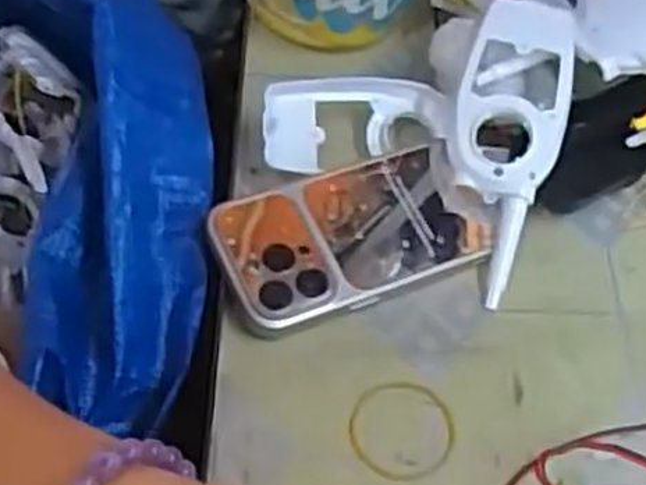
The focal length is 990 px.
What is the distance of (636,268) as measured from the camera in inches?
20.37

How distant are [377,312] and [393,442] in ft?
0.227

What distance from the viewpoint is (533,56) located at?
52.7cm

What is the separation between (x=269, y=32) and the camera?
0.619 meters

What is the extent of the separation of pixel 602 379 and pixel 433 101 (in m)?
0.182

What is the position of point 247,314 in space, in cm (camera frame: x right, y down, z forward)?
(-3.6, 3.4, 47.0)

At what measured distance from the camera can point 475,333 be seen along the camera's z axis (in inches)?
19.13

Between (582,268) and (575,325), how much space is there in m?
0.035

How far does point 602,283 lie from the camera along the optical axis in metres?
0.510

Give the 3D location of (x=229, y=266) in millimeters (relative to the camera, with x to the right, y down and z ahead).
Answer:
(-45, 12, 478)

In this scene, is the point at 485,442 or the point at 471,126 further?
the point at 471,126

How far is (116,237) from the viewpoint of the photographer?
18.98 inches

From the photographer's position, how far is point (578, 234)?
52.6 cm

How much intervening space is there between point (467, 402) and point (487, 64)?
18.5cm

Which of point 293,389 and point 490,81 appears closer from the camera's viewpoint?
point 293,389

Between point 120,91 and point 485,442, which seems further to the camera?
point 120,91

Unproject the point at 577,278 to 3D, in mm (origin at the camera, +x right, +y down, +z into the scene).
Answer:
(131, 18, 510)

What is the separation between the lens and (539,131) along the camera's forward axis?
509mm

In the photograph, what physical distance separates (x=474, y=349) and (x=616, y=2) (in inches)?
8.45

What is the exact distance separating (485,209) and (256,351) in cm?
15.1

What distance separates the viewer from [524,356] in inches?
18.84
